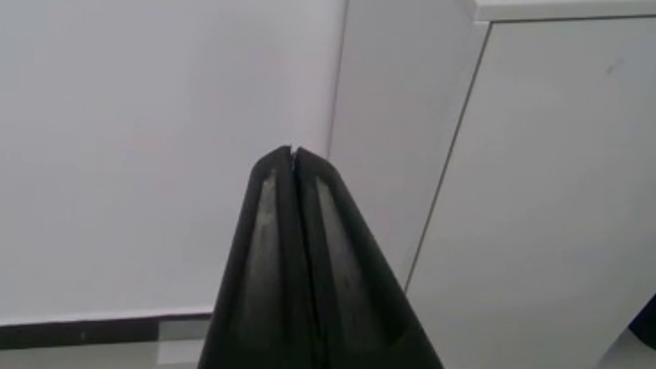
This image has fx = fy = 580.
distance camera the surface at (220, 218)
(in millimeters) About 777 mm.
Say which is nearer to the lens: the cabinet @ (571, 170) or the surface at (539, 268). The cabinet @ (571, 170).
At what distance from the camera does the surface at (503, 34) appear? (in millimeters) About 329 mm.
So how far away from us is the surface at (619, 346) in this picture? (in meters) About 0.892 m.
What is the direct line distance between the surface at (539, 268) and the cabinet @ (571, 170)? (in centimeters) About 11.0 cm.
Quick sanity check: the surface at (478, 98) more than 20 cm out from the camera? Yes.
